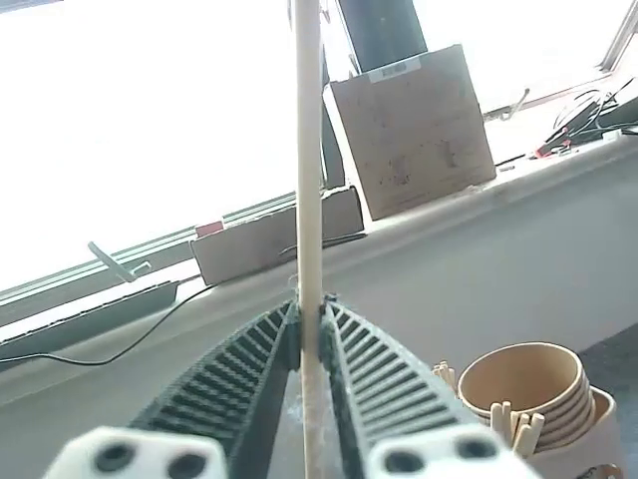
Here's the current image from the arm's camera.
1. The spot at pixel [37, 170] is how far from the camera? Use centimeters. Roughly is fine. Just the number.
70
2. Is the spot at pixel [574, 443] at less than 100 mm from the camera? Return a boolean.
false
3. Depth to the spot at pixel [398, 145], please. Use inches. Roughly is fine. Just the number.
22
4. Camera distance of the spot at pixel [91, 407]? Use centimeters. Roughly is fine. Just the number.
44
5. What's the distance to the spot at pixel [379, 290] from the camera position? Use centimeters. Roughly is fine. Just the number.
53
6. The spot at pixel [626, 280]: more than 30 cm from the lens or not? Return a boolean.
true
